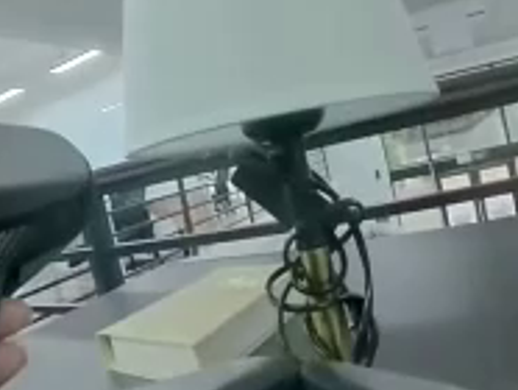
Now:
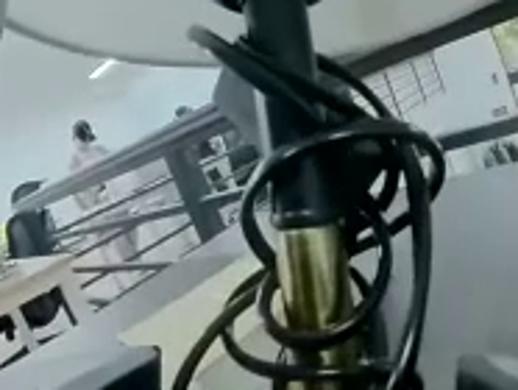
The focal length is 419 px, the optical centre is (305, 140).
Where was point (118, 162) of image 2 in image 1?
hidden
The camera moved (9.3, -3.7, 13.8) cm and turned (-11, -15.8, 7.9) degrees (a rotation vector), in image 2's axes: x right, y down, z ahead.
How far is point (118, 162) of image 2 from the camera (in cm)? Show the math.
In image 1: hidden, so can't triangulate
Depth: about 127.3 cm
